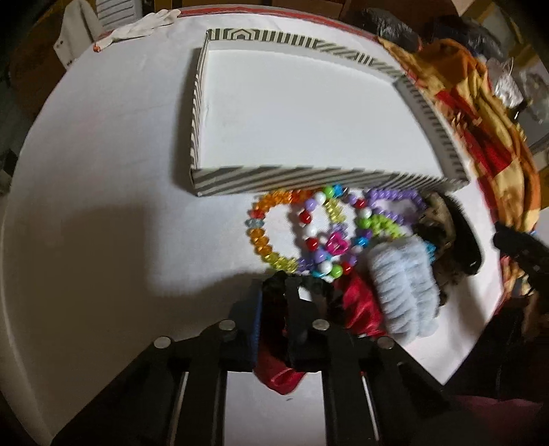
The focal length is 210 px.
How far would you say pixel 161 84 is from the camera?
162 mm

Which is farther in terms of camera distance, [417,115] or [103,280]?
[417,115]

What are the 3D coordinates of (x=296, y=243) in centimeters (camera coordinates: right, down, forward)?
(1.5, 0.9, 14.7)

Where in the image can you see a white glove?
(144, 24)

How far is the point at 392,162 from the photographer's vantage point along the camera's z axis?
198 millimetres

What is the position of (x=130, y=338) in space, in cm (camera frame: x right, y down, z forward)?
(-9.7, 7.2, 10.3)

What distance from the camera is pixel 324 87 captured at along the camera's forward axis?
208 millimetres

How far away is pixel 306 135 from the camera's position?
0.579 feet

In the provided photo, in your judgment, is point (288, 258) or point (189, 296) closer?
point (189, 296)

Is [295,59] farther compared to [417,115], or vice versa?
[417,115]

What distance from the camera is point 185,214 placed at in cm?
13.5

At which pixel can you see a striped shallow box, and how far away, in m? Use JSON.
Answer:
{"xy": [294, 178], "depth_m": 0.136}

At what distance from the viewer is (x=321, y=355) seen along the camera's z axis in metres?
0.066

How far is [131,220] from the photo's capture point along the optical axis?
12.5cm

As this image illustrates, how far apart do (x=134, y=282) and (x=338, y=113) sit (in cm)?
24.6

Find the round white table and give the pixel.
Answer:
(85, 171)

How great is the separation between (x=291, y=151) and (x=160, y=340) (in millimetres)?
160

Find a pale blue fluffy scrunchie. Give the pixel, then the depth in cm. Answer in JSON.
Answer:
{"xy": [401, 281], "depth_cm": 12.4}

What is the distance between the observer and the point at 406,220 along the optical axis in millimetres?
180

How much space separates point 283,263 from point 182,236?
7.0cm

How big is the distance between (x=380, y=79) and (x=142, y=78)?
359mm
